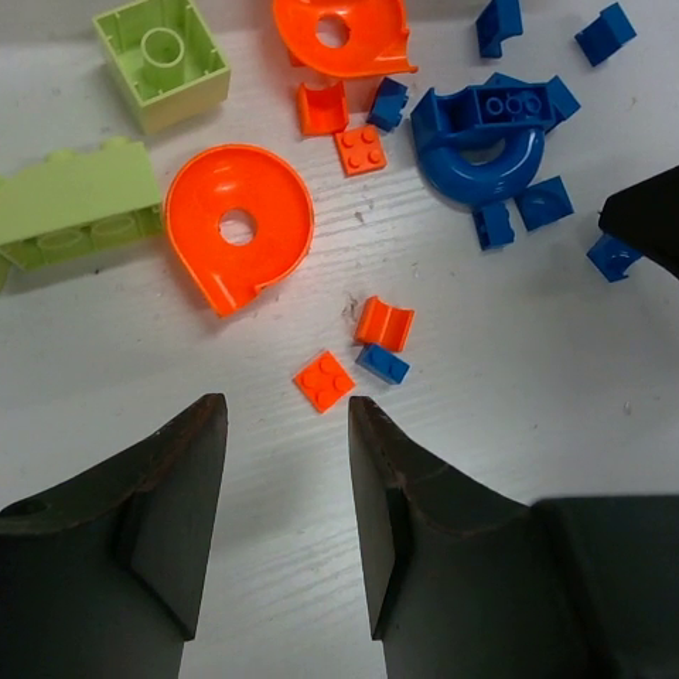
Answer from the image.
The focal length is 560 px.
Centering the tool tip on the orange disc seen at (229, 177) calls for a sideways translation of 0.9 inches to the left.
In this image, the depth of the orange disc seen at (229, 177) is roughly 7.1 inches.
